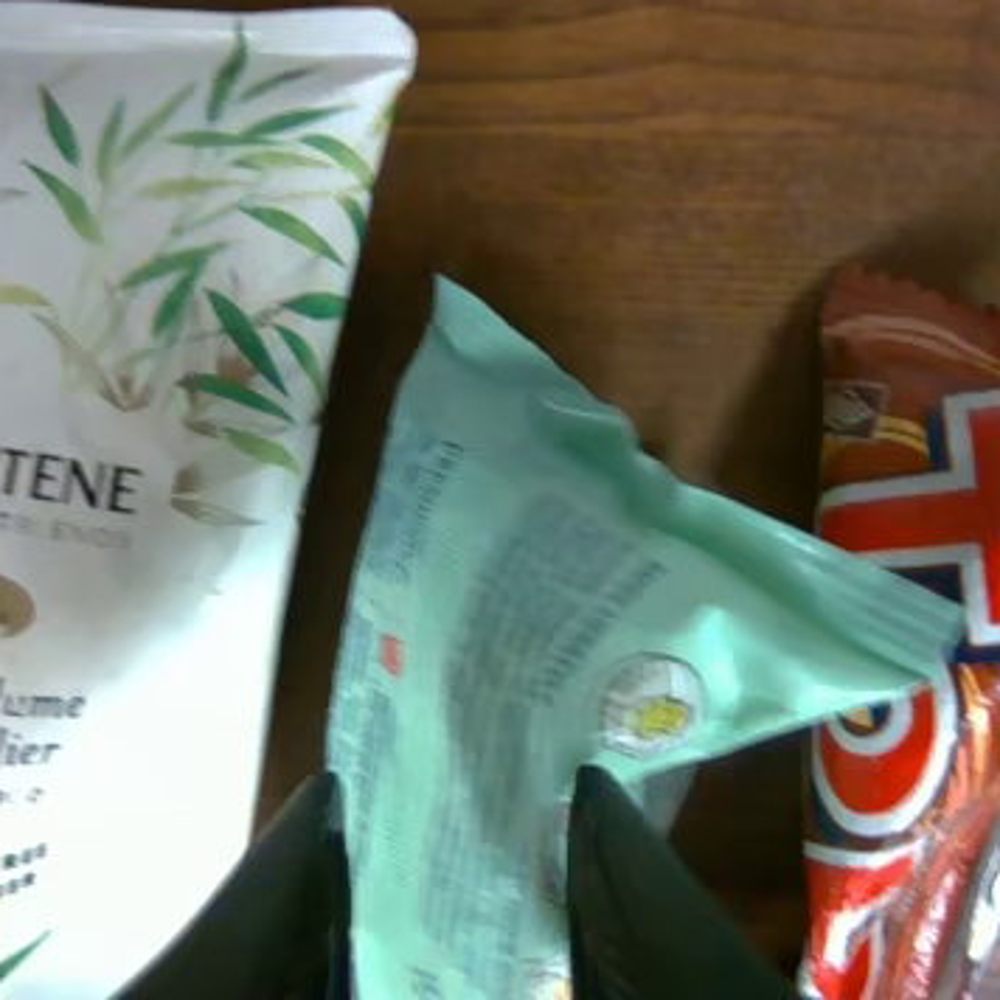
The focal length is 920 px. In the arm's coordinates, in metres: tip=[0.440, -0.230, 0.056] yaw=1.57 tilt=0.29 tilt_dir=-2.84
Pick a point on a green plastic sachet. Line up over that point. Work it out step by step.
Green plastic sachet: at (605, 622)
Going straight down, the gripper lands at: (462, 790)
Offset right in the picture ≈ 0.015 m
Offset up in the picture ≈ 0.020 m
Picture right, in the arm's axes = (cos(yaw), sin(yaw)) = (cos(1.57), sin(1.57)) = (0.001, 1.000)
Picture up, in the arm's axes = (-sin(yaw), cos(yaw)) = (-1.000, 0.001)
Move = offset right × picture right + offset up × picture up = 0.015 × (0.001, 1.000) + 0.020 × (-1.000, 0.001) = (-0.020, 0.015) m
Goal = tip + move = (0.440, -0.230) + (-0.020, 0.015) = (0.420, -0.215) m
Distance to move = √((-0.020)² + 0.015²) = 0.025 m
Lined up already (within 0.02 m)? 0.025 ≥ 0.02, so no
